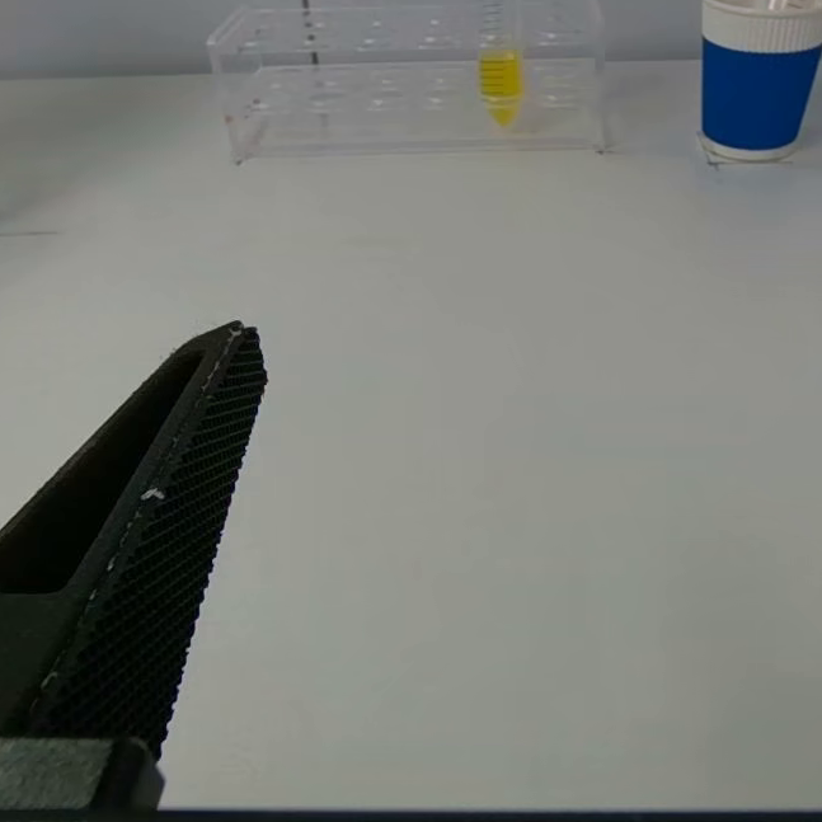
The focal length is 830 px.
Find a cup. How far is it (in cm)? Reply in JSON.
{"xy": [761, 42], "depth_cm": 45.1}
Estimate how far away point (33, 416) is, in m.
0.330
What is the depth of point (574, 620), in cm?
24.6
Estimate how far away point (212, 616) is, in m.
0.250
